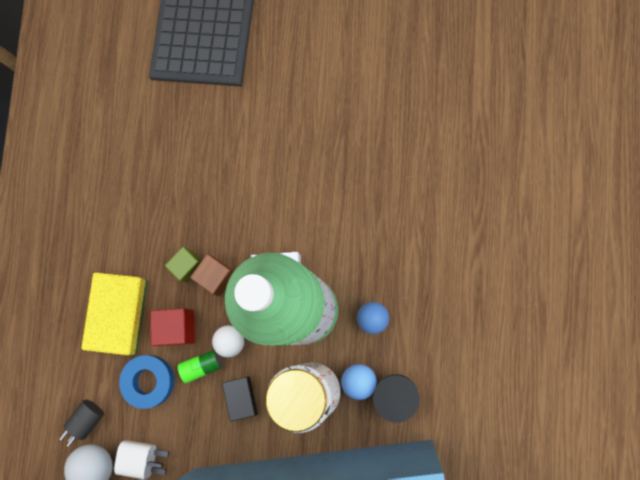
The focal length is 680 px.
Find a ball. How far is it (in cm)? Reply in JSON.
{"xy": [358, 381], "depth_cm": 81.2}
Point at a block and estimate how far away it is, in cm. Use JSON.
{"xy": [212, 275], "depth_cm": 85.8}
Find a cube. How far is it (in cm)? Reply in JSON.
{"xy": [172, 327], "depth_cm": 84.7}
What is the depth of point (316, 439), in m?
0.850
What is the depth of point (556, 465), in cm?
81.3
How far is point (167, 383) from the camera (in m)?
0.863
